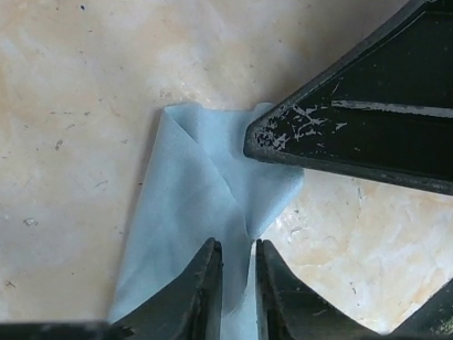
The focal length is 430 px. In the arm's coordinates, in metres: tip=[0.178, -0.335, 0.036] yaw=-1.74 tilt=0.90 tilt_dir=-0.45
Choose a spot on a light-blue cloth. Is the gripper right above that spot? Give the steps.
Light-blue cloth: pixel (204, 190)
Spot straight below the gripper: (219, 243)
Error right in the picture ≈ -0.007 m
Error up in the picture ≈ 0.021 m
Picture right, in the arm's axes = (cos(yaw), sin(yaw)) = (cos(-1.74), sin(-1.74)) = (-0.168, -0.986)
Picture up, in the arm's axes = (-sin(yaw), cos(yaw)) = (0.986, -0.168)
Move = error right · picture right + error up · picture up = -0.007 · (-0.168, -0.986) + 0.021 · (0.986, -0.168) = (0.022, 0.003) m
New position = tip + move = (0.178, -0.335) + (0.022, 0.003) = (0.200, -0.332) m
Length of the move = √(0.022² + 0.003²) = 0.022 m
Lined up (within 0.02 m)? 0.022 ≥ 0.02, so no
